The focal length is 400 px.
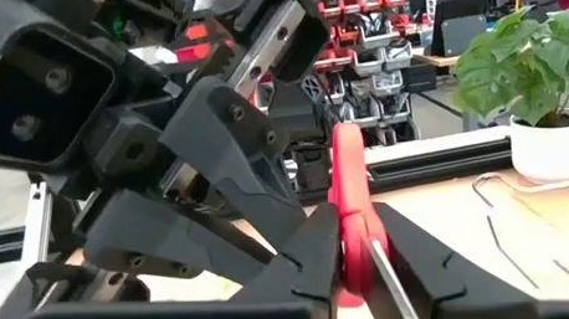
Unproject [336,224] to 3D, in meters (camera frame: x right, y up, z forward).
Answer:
(0.012, -0.014, 0.089)

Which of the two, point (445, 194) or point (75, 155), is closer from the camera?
point (75, 155)

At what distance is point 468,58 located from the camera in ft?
1.603

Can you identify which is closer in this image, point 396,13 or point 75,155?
point 75,155

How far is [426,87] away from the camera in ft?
12.439

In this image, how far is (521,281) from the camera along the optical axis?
359 mm

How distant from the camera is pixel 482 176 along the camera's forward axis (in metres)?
0.568

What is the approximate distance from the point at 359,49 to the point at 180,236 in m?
2.085

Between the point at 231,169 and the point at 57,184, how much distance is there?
6.6 cm

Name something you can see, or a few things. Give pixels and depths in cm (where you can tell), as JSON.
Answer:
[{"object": "red handle", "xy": [348, 216], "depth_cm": 9.2}, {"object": "metal blade", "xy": [391, 297]}]

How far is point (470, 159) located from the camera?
1.941ft

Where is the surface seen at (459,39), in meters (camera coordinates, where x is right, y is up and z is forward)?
(0.913, 0.630, 2.014)

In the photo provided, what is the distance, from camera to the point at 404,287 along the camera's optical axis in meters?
0.070

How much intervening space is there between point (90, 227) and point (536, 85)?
0.467 m

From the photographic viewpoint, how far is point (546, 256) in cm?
38.3

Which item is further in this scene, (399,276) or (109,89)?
(109,89)

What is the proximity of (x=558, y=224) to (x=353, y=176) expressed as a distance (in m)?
0.440

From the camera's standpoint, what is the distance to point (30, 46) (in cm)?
12.1
